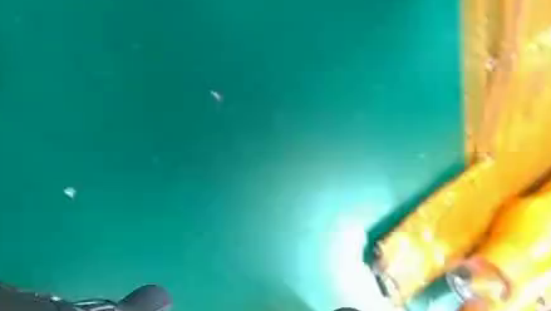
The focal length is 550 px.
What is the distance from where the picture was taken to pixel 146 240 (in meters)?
0.29

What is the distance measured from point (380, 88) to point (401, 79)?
0.66 inches

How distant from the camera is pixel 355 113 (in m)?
0.34

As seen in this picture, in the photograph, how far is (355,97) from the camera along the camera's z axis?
1.093 ft

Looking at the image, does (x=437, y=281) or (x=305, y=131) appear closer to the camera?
(x=305, y=131)

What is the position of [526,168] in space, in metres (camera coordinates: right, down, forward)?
(0.223, 0.013, 0.502)

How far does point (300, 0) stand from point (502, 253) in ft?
1.04

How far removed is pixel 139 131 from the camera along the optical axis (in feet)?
0.84

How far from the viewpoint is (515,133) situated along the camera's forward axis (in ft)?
1.50

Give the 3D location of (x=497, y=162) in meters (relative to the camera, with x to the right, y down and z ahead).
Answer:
(0.183, 0.007, 0.467)

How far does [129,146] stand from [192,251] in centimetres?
9.1

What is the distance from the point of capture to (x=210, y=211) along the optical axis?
31.2 centimetres

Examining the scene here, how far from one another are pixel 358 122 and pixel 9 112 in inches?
8.17

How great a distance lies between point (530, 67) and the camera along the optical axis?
16.27 inches

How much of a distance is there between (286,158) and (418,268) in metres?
0.23

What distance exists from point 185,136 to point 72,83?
6.6 centimetres

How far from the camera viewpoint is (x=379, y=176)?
0.39 metres

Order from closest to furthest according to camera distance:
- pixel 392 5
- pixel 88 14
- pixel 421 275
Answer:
pixel 88 14 < pixel 392 5 < pixel 421 275

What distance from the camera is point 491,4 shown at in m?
0.35

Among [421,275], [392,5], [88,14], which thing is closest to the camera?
[88,14]

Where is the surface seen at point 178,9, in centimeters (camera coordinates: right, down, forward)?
(-4.2, -6.3, 23.7)

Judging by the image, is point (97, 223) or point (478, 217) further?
point (478, 217)

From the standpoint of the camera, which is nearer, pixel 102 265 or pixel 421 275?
pixel 102 265
